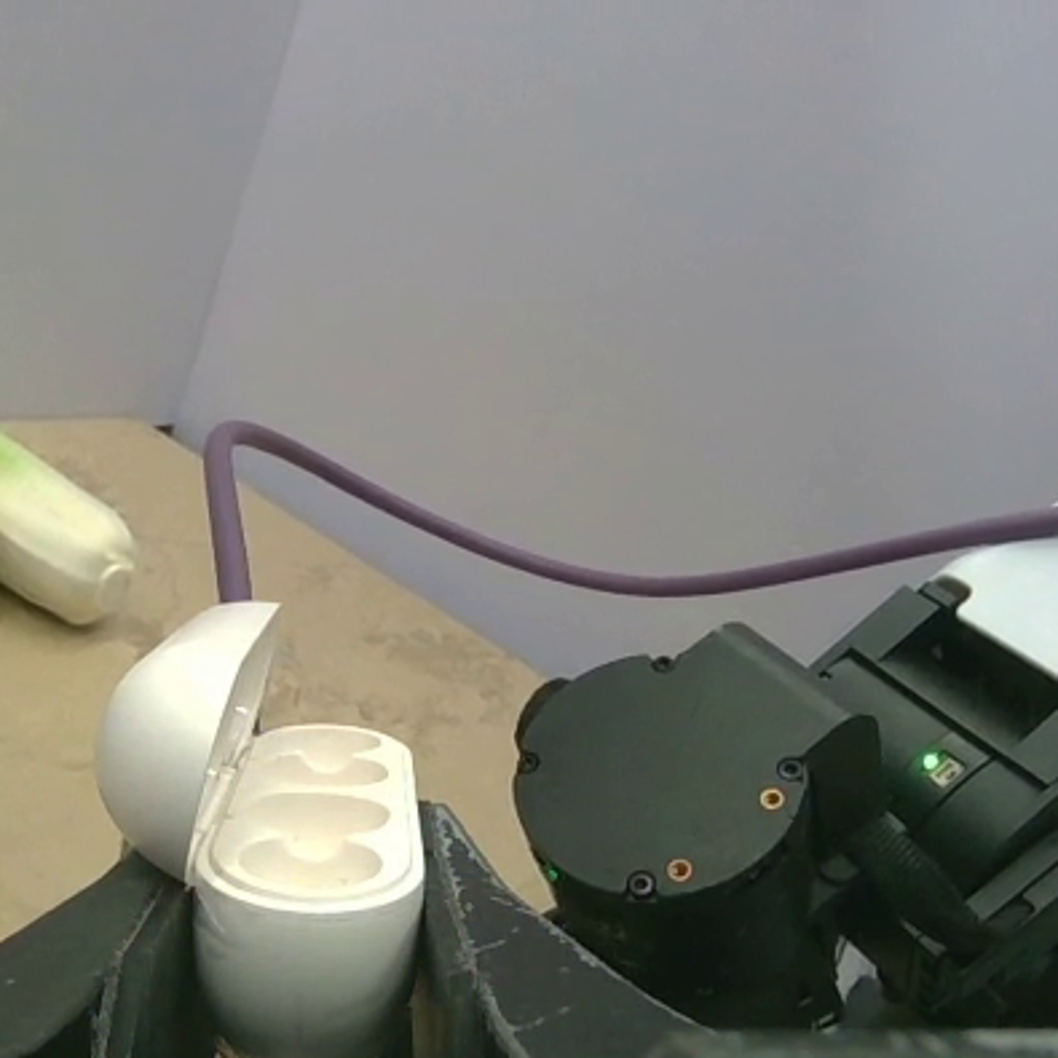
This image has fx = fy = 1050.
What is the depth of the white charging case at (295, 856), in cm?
11.7
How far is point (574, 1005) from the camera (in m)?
0.078
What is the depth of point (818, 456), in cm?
72.7
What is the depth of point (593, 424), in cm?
81.1
